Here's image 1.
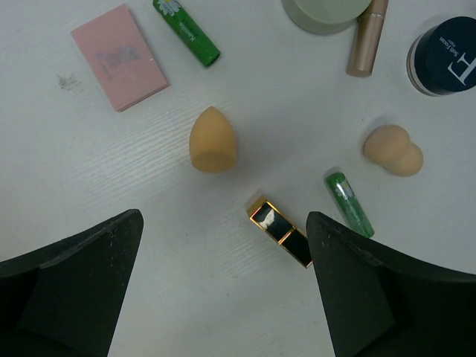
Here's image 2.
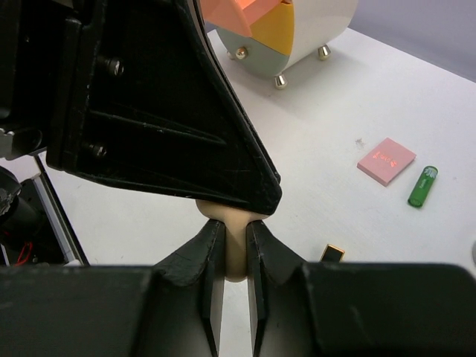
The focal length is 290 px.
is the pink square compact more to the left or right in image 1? left
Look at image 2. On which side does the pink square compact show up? right
